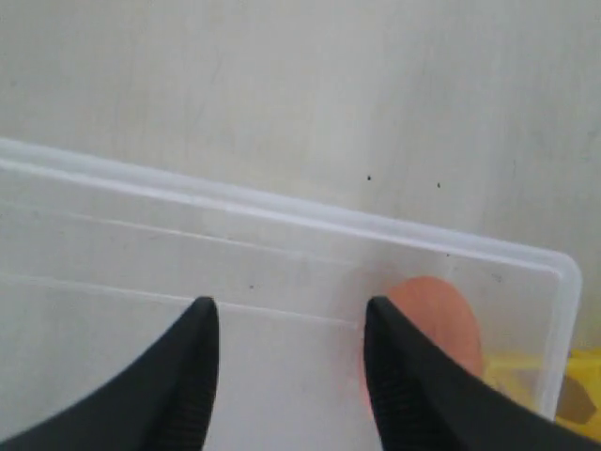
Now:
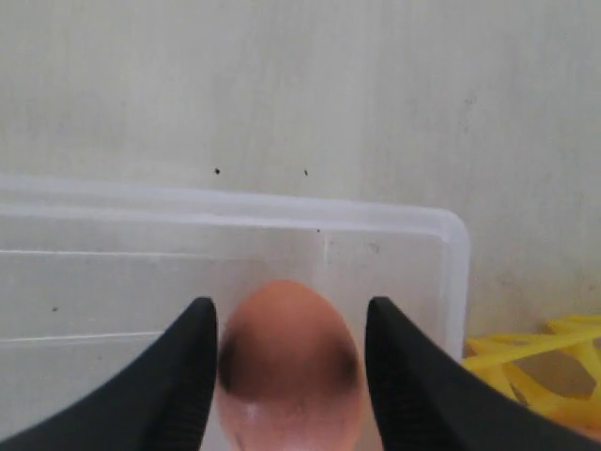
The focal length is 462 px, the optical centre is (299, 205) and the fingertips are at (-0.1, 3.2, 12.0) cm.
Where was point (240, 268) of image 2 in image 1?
[380, 276]
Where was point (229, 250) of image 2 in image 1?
[371, 260]
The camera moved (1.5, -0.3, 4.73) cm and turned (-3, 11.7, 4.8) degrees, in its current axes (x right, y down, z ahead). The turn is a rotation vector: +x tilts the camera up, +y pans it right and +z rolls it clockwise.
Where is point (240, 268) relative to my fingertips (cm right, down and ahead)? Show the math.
Same point in image 1: (380, 276)
Lens distortion: small
Without the rotation = (380, 276) rotated by (3, -11.7, -4.8) degrees = (289, 248)
Parallax in x = 289 - 240 = 49 px
Pixels from centre = 289 - 299 = -10 px
Depth = (focal length * move right - pixels from centre * move ahead) / parallax = (462 * 1.5 - (-10) * 4.73) / 49 = (693 - (-47.3)) / 49 = 740.3 / 49 = 15.1 cm
Right of the camera = (x - centre x) * depth / focal length = (240 - 299) * 15.1 / 462 = -1.9 cm
Down from the camera = (y - centre y) * depth / focal length = (268 - 205) * 15.1 / 462 = 2.1 cm
Offset = (right, down, depth) - fingertips = (-1.9, 2.1, 15.1) - (-0.1, 3.2, 12.0) = (-1.8, -1.1, 3.1) cm
Is that point where the fingertips would close? no
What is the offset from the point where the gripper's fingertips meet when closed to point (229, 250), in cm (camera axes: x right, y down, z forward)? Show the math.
Same point in image 1: (371, 260)
Lens distortion: small
Without the rotation = (371, 260) rotated by (3, -11.7, -4.8) degrees = (279, 233)
Parallax in x = 279 - 229 = 50 px
Pixels from centre = 279 - 299 = -20 px
Depth = (focal length * move right - pixels from centre * move ahead) / parallax = (462 * 1.5 - (-20) * 4.73) / 50 = (693 - (-94.6)) / 50 = 787.6 / 50 = 15.8 cm
Right of the camera = (x - centre x) * depth / focal length = (229 - 299) * 15.8 / 462 = -2.4 cm
Down from the camera = (y - centre y) * depth / focal length = (250 - 205) * 15.8 / 462 = 1.5 cm
Offset = (right, down, depth) - fingertips = (-2.4, 1.5, 15.8) - (-0.1, 3.2, 12.0) = (-2.3, -1.7, 3.8) cm
Is that point where the fingertips would close? no
